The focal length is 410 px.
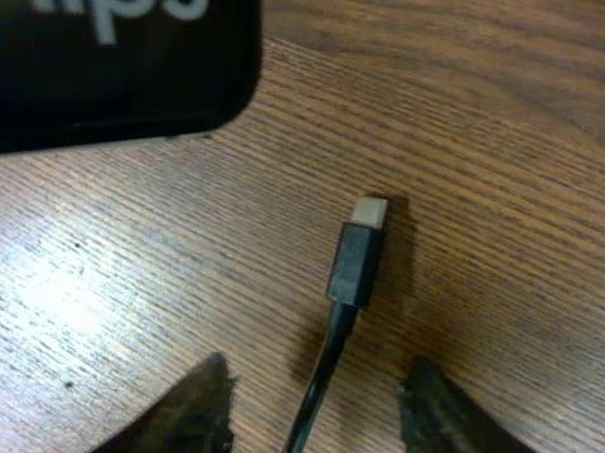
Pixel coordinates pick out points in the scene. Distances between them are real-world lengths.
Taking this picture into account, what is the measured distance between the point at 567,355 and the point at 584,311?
0.035 ft

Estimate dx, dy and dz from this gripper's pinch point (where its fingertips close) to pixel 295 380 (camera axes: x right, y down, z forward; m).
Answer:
(-0.006, 0.006, 0.014)

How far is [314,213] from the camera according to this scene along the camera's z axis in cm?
10.5

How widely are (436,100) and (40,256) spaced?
12.8 cm

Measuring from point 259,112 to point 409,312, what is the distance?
0.064 metres

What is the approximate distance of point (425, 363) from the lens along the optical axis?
0.086m

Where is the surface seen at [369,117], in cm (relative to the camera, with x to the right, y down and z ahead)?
(1.7, -2.7, 10.0)

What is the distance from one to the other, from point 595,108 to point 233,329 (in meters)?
0.103

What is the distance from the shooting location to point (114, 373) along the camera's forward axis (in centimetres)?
12.7

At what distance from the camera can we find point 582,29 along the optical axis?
0.085m

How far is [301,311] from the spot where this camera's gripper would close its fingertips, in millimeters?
18

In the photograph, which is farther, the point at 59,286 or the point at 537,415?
the point at 59,286

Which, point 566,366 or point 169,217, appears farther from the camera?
point 169,217

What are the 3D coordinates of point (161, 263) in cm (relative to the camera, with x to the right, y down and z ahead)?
(-4.0, 1.1, 12.0)

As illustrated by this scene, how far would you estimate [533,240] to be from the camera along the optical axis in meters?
0.090

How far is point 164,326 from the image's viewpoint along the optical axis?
0.395ft

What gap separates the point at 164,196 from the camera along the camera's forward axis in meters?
0.119

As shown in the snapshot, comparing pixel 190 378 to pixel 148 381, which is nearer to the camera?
pixel 190 378

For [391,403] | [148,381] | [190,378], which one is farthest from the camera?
[148,381]

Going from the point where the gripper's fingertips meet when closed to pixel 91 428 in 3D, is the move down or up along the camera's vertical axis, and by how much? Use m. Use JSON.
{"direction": "down", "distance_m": 0.029}

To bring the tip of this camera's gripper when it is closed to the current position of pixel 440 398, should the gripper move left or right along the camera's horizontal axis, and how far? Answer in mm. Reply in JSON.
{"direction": "right", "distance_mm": 20}

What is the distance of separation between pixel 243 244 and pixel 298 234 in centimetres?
1.6

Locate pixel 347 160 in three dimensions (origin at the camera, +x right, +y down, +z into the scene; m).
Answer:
(0.011, -0.017, 0.102)

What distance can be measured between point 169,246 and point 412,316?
70 millimetres

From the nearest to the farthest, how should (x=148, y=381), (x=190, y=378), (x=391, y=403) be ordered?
1. (x=190, y=378)
2. (x=391, y=403)
3. (x=148, y=381)

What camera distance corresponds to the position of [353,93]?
0.101 meters

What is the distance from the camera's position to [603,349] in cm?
8.7
